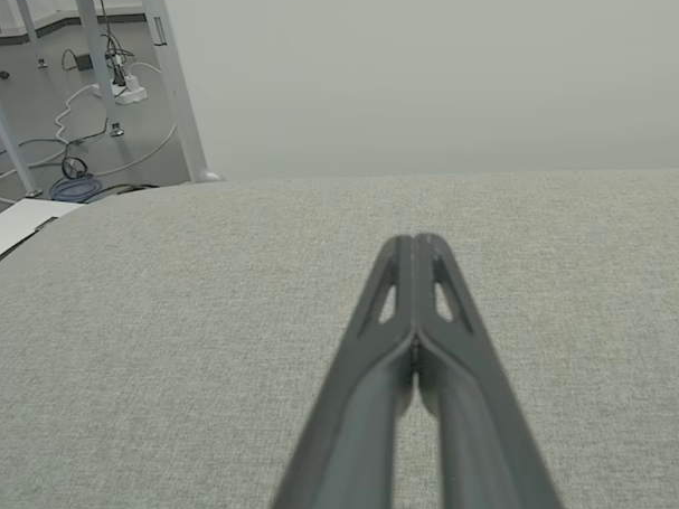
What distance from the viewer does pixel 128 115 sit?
6.006 ft

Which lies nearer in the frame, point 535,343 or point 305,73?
point 535,343

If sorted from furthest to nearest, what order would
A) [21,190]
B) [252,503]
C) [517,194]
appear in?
[21,190] > [517,194] > [252,503]

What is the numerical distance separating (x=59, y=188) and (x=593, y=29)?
4.157 ft

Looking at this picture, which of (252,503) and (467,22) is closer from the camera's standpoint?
(252,503)

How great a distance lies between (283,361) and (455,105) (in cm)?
48.2

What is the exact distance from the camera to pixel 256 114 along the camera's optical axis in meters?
0.733

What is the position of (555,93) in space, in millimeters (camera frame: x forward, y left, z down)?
(643, -268, -201)

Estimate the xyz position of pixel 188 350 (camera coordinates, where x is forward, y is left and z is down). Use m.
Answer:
(0.322, 0.084, 0.054)

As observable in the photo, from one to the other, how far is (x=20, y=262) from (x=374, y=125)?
0.431 m

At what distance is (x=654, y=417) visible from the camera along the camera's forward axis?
24.1 centimetres

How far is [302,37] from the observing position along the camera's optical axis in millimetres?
655

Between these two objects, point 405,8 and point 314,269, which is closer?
point 314,269

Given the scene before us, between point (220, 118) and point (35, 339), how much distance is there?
18.03 inches

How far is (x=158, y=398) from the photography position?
11.72 inches

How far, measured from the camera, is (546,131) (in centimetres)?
67.6

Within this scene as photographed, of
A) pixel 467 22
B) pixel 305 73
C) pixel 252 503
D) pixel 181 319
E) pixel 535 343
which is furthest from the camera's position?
pixel 305 73

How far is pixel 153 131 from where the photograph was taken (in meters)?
1.686

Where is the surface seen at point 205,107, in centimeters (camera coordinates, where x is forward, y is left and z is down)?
(74.1, 18.0, -20.0)

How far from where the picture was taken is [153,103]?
188.6cm

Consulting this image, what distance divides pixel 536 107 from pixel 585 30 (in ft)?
0.351

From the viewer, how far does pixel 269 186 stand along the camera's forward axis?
19.64 inches

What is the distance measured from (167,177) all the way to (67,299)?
1081mm
